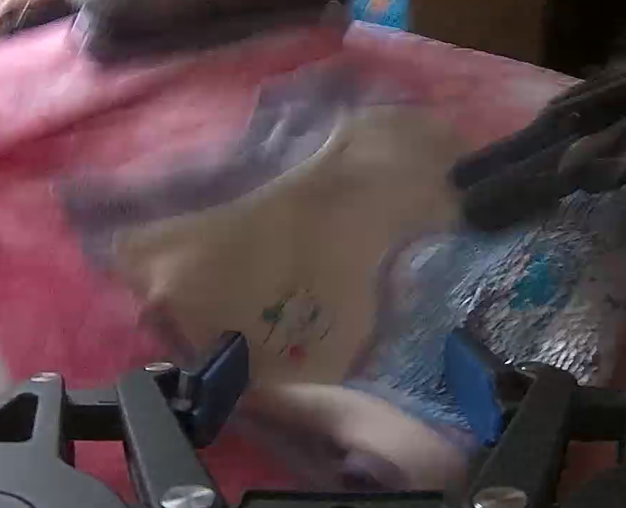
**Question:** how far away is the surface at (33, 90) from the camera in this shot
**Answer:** About 18.8 in from the camera.

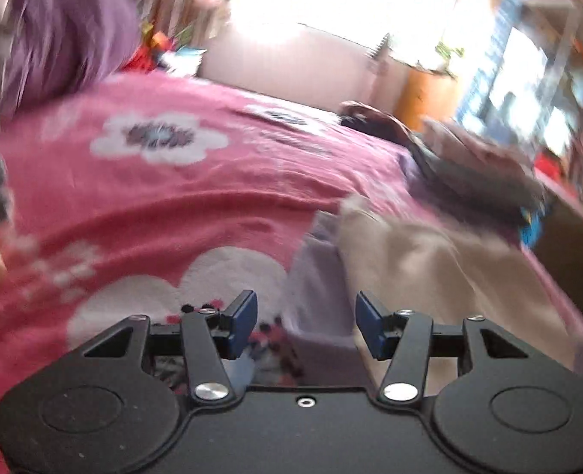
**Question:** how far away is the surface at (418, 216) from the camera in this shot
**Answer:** About 18.8 in from the camera.

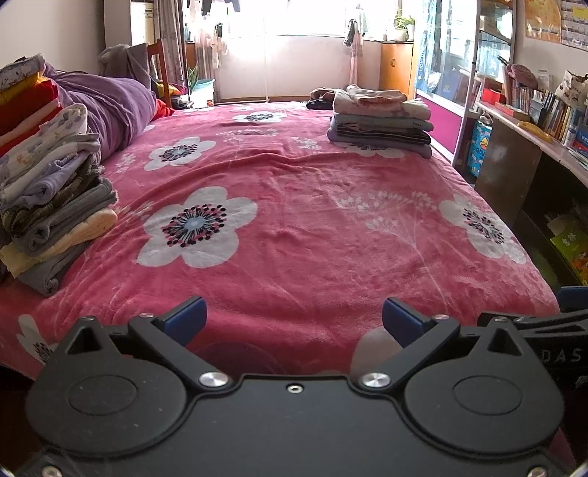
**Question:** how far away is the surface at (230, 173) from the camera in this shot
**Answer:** About 24.5 in from the camera.

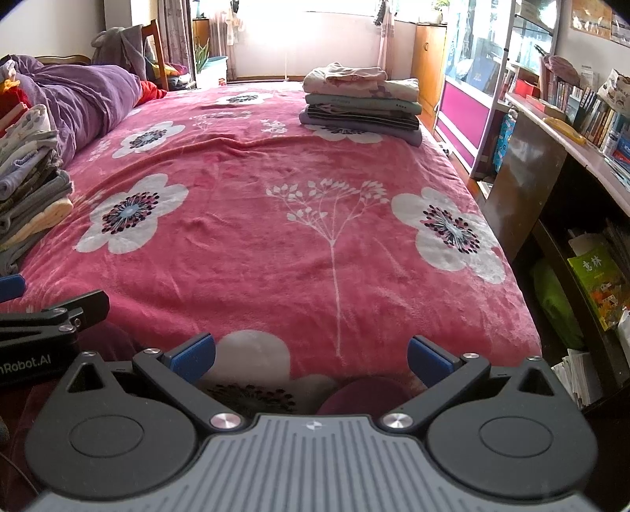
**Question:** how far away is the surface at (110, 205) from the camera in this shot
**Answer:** About 19.6 in from the camera.

